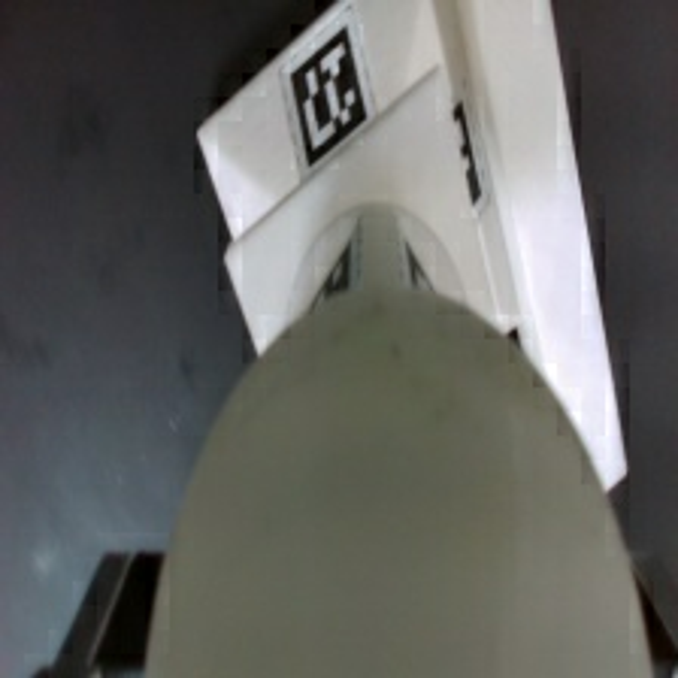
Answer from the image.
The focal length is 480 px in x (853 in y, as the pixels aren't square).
(1) Depth of the point at (x=328, y=207) from the viewer?
Options: 0.059 m | 0.117 m | 0.083 m
Solution: 0.117 m
(2) Quick one: depth of the point at (x=46, y=376)?
Options: 0.838 m | 0.188 m | 0.397 m | 1.771 m
Solution: 0.188 m
(3) Tell which is farther away: the point at (x=316, y=249) or the point at (x=213, y=352).
Options: the point at (x=213, y=352) | the point at (x=316, y=249)
Solution: the point at (x=213, y=352)
(4) What's the camera's distance to the point at (x=207, y=373)?
Options: 0.090 m | 0.042 m | 0.191 m | 0.020 m
Solution: 0.191 m
